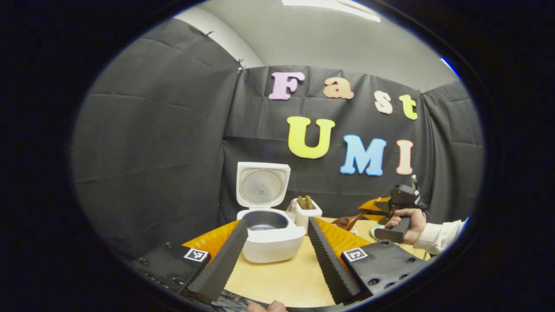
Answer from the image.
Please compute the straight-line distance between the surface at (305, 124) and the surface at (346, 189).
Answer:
About 63.5 centimeters.
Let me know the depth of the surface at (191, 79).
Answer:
About 66.7 centimeters.
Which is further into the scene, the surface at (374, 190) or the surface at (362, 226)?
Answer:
The surface at (374, 190).
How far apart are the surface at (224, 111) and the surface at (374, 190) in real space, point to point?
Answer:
About 144.3 centimeters.
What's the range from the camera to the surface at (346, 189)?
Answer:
About 92.8 centimeters.
